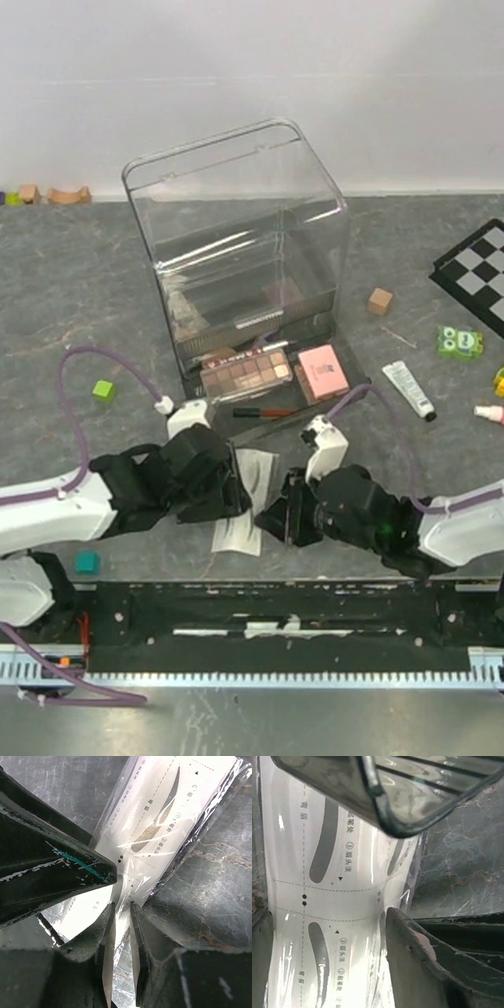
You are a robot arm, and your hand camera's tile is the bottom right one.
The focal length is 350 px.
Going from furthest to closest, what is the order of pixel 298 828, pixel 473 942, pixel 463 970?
pixel 473 942
pixel 298 828
pixel 463 970

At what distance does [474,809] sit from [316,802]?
91 mm

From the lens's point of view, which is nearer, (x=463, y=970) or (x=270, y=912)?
(x=463, y=970)

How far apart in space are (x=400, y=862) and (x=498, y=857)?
3.05 inches

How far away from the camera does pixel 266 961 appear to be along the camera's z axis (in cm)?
13.2

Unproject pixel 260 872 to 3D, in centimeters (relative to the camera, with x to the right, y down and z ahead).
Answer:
(-4.9, -0.4, 13.7)

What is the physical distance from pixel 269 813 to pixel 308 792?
0.02 metres

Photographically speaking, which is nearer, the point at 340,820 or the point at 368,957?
the point at 340,820

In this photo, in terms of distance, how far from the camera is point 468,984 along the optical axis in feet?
0.25

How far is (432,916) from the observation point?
0.20m

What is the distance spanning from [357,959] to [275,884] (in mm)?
54

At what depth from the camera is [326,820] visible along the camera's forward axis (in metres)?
0.14

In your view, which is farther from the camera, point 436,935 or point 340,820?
point 436,935

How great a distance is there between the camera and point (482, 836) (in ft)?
0.65

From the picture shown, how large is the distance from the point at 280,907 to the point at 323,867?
2.6 cm

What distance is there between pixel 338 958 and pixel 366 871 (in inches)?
1.76

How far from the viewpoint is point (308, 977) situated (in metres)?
0.16

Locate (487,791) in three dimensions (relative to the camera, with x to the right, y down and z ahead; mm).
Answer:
(56, -47, 186)

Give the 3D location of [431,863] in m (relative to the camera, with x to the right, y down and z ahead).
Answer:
(0.027, -0.010, 0.186)

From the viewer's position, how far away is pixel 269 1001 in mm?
165

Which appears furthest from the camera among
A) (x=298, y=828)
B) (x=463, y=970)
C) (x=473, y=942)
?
(x=473, y=942)

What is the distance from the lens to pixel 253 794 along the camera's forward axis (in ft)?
0.41

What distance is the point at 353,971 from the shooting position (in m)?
0.17
